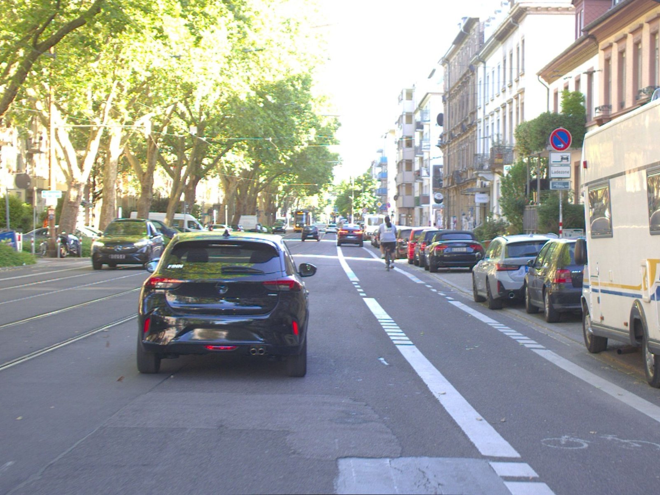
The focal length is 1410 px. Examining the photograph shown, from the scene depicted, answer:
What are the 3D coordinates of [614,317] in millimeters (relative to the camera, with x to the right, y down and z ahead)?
(3292, 799, 16305)

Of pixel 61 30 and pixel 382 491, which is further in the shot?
pixel 61 30

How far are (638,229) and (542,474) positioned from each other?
609 cm

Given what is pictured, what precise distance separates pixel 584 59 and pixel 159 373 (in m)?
44.6

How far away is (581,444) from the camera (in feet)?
33.9

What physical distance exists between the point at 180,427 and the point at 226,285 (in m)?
2.73

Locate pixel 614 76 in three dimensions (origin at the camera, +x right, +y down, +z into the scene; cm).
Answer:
(1015, -607, 5044)

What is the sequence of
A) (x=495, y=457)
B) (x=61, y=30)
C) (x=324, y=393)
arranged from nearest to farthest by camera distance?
1. (x=495, y=457)
2. (x=324, y=393)
3. (x=61, y=30)

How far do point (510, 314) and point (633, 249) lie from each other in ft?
39.0

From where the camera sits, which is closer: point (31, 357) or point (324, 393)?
point (324, 393)

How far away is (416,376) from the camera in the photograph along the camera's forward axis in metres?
14.8

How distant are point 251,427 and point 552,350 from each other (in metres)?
8.59

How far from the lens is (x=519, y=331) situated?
21.6m

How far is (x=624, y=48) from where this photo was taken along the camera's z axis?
48389mm

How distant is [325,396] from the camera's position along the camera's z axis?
1284 cm

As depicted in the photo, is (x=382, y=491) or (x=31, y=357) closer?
(x=382, y=491)

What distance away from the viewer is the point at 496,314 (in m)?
26.1

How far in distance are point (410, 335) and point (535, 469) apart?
10.9 m

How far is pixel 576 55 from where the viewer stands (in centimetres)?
5589

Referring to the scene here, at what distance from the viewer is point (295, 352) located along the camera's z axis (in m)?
13.2

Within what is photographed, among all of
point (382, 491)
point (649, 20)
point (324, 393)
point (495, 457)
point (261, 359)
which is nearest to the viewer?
point (382, 491)

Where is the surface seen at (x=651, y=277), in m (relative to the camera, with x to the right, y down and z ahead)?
(3.19, 0.30, 14.01)

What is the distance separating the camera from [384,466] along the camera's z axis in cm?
906
